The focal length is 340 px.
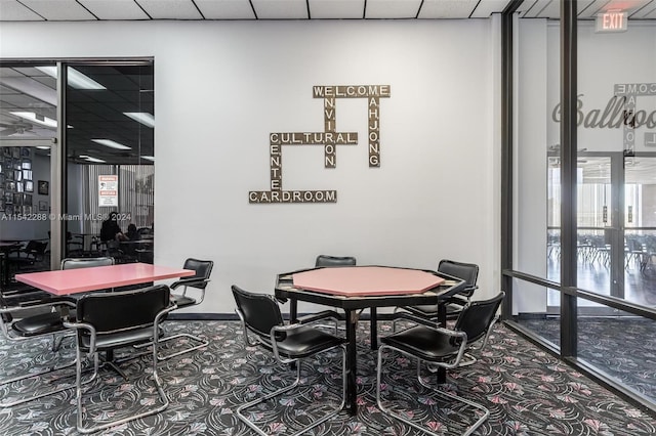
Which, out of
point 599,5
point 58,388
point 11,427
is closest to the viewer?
point 11,427

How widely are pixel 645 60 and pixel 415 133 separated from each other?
2.92 m

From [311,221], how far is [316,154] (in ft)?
2.82

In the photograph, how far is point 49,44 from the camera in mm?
4336

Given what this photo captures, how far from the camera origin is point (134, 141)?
4504mm

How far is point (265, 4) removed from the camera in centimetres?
402

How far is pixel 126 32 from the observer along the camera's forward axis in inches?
171

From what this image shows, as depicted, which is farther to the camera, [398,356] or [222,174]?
[222,174]

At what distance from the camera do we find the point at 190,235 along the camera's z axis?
4383mm

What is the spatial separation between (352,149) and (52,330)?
3.42 metres

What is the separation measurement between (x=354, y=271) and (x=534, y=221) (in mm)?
2676

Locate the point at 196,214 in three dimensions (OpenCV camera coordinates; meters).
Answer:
(-1.69, -0.05, 4.38)

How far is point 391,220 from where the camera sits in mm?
4352

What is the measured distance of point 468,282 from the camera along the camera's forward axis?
127 inches

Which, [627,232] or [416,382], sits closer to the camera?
[416,382]

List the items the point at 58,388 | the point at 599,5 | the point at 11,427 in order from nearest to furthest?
the point at 11,427 → the point at 58,388 → the point at 599,5

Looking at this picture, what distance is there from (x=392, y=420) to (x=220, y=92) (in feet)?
13.2

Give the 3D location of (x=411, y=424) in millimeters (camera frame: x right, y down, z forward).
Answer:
(533, 1317, 2178)

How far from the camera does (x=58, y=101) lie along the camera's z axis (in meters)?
4.36

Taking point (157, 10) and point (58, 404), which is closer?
point (58, 404)

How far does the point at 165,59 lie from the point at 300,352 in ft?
13.4

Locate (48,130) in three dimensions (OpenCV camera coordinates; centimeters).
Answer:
(-359, -112, 438)

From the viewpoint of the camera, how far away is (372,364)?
3.06 m
